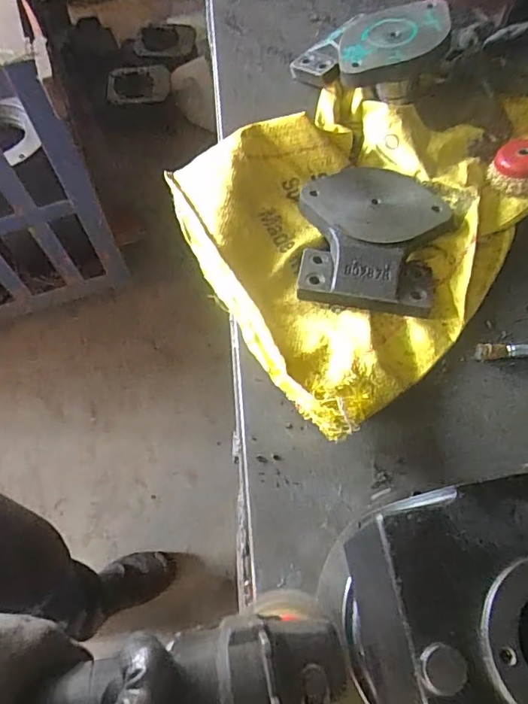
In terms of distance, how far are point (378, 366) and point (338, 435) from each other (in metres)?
0.092

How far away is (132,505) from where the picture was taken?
3.807 ft

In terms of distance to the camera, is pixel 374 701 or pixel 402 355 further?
pixel 402 355

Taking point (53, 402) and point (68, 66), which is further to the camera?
point (68, 66)

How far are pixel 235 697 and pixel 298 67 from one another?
699mm

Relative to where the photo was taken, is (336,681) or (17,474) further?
(17,474)

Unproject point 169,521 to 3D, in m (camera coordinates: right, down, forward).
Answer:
(-0.204, 0.367, 1.135)

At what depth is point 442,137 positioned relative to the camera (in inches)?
25.58

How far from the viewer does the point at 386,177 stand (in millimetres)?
615

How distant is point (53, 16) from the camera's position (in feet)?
5.395

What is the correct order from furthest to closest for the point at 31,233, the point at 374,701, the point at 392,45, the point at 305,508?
the point at 31,233, the point at 392,45, the point at 305,508, the point at 374,701

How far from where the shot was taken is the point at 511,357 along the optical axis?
535 mm

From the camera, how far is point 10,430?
124.9 centimetres

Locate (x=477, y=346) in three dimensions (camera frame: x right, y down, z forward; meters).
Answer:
(0.219, -0.006, 0.540)

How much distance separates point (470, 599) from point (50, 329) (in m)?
1.197

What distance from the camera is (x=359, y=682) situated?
1.367ft

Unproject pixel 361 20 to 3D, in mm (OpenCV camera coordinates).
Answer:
(125, -424, 672)

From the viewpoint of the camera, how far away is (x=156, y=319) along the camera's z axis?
1.299 m

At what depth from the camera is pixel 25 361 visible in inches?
50.61

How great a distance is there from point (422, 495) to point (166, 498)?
3.037 feet

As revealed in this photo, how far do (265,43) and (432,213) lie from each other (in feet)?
1.200

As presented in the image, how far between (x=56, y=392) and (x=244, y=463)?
902mm

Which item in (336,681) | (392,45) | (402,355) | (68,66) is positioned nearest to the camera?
(336,681)
